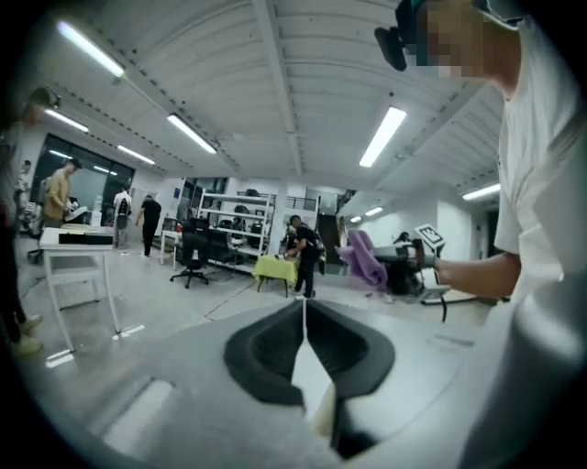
<question>Find a yellow-covered table and give the pixel.</question>
<answer>(x=273, y=268)</answer>
<question>How much is the distance from the point at (x=226, y=269) to the point at (x=417, y=272), in feet? A rough figure will do.</question>
<answer>I'd say 13 feet.</answer>
<question>How much is the distance from the cloth at (x=363, y=261) to the point at (x=188, y=128), in feet? A rough figure will do.</question>
<answer>Estimated: 10 feet.</answer>
